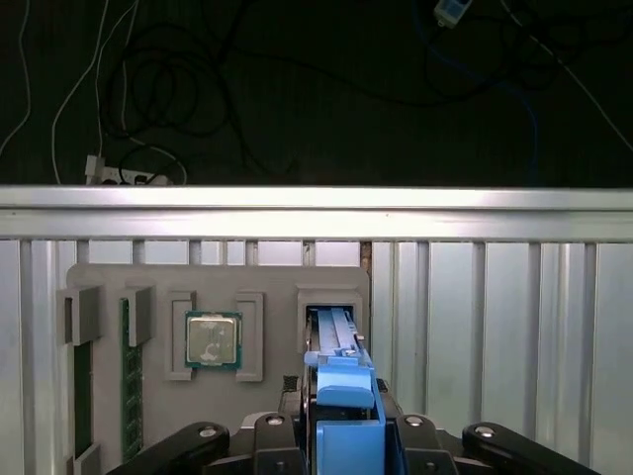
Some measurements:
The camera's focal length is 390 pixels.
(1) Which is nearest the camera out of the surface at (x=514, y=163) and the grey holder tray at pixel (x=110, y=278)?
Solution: The grey holder tray at pixel (x=110, y=278)
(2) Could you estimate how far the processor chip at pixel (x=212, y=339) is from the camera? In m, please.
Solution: Approximately 0.256 meters
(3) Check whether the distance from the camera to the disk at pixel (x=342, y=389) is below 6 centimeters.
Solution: No
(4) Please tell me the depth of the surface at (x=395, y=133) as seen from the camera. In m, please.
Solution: Approximately 1.101 meters
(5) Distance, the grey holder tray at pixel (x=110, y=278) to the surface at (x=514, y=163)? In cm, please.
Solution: Approximately 112.8 centimeters
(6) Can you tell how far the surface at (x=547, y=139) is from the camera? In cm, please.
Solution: Approximately 110.8 centimeters
